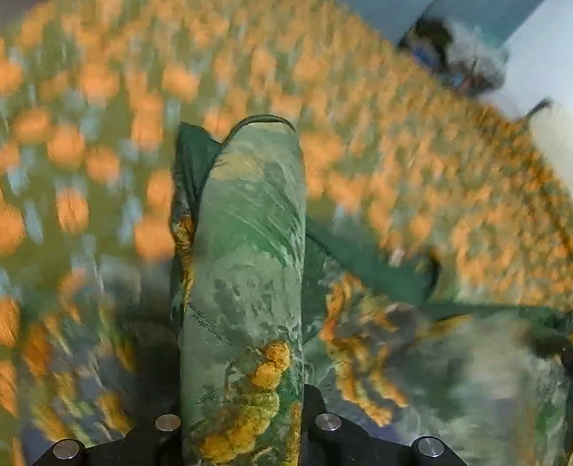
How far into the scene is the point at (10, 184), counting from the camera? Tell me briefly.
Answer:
Estimated at 19.1 cm.
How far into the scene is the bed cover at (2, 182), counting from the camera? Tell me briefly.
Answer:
Estimated at 18.8 cm.
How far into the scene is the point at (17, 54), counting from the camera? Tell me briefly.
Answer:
Estimated at 25.1 cm.
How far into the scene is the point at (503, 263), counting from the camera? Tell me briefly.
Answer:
Estimated at 66.2 cm.
